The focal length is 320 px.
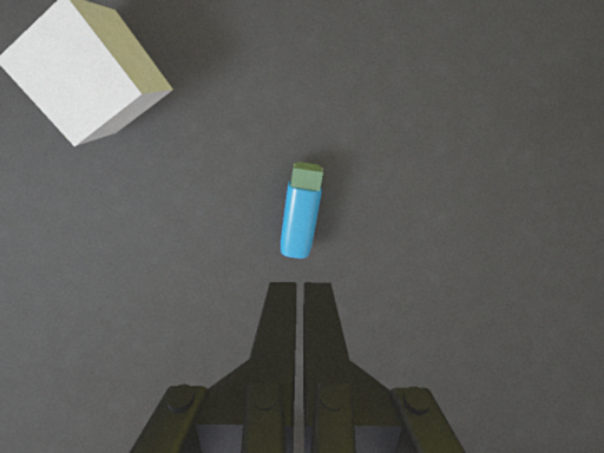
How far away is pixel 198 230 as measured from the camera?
18.6 centimetres

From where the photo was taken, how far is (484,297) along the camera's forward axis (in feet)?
0.67

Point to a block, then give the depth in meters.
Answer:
(84,70), 0.121 meters

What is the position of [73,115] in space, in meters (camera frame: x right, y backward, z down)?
(-0.091, -0.128, -0.045)

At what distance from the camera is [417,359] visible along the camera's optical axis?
0.23 m

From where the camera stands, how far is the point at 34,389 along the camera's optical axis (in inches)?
9.86

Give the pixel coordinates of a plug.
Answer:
(301, 210)

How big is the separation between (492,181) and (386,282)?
8.2cm

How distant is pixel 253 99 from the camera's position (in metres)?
0.15

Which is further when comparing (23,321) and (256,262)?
(23,321)

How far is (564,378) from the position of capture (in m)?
0.23

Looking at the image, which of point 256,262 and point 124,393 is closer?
point 256,262

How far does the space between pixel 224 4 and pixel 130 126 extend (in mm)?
74

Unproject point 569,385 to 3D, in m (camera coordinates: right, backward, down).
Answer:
(0.198, -0.237, 0.117)

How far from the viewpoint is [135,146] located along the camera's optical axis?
0.17m

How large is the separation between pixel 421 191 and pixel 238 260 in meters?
0.11

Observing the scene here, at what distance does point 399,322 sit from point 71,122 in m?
0.21

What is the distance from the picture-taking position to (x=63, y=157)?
16.9 centimetres

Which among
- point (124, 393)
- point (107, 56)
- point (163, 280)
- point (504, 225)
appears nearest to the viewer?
point (107, 56)
